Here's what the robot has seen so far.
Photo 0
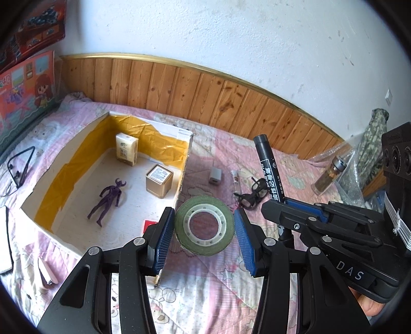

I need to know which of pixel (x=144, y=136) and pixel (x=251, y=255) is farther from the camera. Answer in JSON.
{"answer": "pixel (x=144, y=136)"}
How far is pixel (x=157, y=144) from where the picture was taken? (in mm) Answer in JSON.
{"answer_mm": 376}
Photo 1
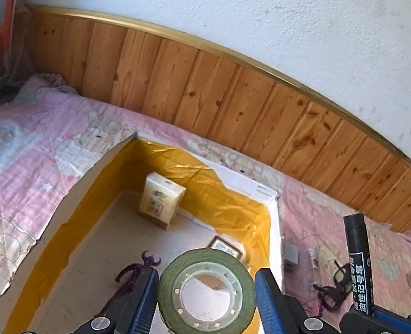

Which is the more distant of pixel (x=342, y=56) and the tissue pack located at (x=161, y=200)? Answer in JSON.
{"answer": "pixel (x=342, y=56)"}
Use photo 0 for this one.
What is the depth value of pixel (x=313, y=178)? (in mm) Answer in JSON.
{"answer_mm": 639}
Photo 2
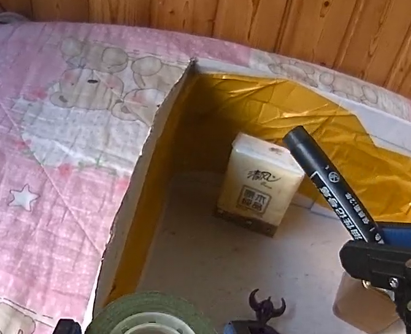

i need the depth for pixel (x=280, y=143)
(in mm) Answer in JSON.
{"answer_mm": 288}
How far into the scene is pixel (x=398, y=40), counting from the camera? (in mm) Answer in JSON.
{"answer_mm": 486}
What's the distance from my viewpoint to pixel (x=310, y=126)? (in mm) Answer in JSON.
{"answer_mm": 273}
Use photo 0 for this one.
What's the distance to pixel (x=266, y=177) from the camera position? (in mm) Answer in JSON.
{"answer_mm": 136}
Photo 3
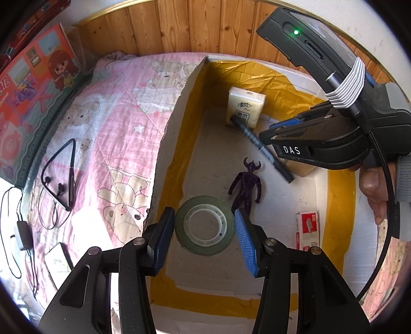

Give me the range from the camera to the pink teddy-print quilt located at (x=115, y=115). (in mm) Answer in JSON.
{"answer_mm": 292}
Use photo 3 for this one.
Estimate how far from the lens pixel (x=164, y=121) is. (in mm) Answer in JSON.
{"answer_mm": 284}
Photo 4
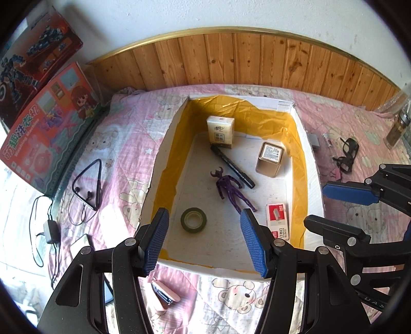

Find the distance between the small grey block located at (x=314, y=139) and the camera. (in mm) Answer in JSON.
{"answer_mm": 330}
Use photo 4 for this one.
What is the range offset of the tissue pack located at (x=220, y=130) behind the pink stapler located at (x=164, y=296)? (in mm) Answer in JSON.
{"answer_mm": 127}
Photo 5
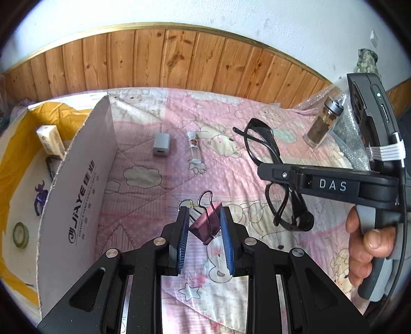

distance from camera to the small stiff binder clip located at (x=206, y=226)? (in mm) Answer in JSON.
{"answer_mm": 124}
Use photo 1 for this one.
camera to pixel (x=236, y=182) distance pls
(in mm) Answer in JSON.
{"answer_mm": 363}
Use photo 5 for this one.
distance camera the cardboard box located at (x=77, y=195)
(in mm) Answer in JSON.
{"answer_mm": 129}
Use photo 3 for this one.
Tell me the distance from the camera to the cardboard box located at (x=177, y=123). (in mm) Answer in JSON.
{"answer_mm": 147}
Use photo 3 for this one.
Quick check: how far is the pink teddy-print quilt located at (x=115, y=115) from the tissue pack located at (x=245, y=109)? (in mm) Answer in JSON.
{"answer_mm": 264}
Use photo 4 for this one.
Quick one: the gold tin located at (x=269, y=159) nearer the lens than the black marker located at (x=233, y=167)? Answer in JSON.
{"answer": true}
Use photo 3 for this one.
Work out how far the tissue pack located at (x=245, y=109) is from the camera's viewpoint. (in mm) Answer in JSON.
{"answer_mm": 223}
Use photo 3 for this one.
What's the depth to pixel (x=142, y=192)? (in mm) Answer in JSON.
{"answer_mm": 226}
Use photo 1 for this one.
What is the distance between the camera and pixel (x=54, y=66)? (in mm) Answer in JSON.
{"answer_mm": 588}
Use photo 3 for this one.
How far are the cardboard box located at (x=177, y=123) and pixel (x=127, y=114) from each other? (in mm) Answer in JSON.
{"answer_mm": 213}
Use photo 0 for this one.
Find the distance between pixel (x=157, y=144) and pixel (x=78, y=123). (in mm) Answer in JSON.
{"answer_mm": 354}
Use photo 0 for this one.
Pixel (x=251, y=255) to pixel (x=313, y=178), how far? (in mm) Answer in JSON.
{"answer_mm": 767}
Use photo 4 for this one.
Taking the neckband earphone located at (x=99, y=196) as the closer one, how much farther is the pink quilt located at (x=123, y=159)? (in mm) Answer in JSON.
{"answer_mm": 56}
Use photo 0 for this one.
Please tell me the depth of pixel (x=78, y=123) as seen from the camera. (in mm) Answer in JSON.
{"answer_mm": 423}
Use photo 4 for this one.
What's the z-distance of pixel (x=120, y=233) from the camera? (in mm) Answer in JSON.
{"answer_mm": 284}
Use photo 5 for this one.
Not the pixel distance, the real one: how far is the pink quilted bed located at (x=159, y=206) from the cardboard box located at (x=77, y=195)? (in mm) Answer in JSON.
{"answer_mm": 125}
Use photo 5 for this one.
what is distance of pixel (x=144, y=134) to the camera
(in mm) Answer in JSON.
{"answer_mm": 317}
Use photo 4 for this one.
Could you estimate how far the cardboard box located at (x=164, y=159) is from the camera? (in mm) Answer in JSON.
{"answer_mm": 248}
